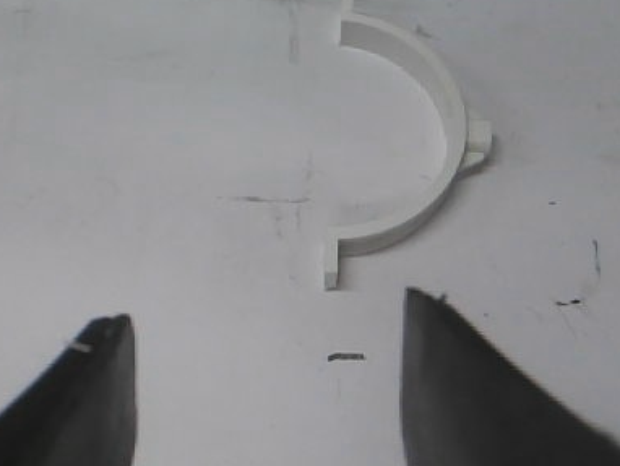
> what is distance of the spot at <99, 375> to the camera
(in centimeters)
9.4 cm
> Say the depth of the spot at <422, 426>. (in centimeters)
10.9 cm
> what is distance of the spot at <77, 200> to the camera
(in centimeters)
36.7 cm
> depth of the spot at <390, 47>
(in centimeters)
39.7 cm
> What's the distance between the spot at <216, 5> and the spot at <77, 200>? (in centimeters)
13.0 cm
